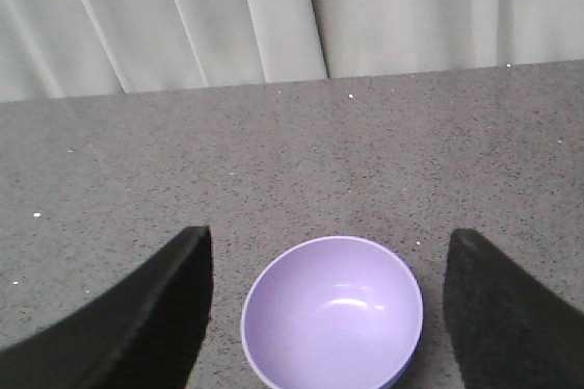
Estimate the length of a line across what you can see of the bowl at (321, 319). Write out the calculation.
Actual span ≈ 13.1 cm
Endpoints: (241, 319), (422, 319)
Apparent span = 422 − 241 = 181 px
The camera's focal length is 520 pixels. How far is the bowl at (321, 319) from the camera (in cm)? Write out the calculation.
Distance = focal length × actual span / apparent span = 520 × 13.1 / 181 = 37.6 cm
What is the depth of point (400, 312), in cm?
39.3
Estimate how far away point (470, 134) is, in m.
0.602
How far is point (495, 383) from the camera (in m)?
0.091
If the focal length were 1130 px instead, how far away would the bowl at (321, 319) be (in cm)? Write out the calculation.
Distance = focal length × actual span / apparent span = 1130 × 13.1 / 181 = 81.8 cm
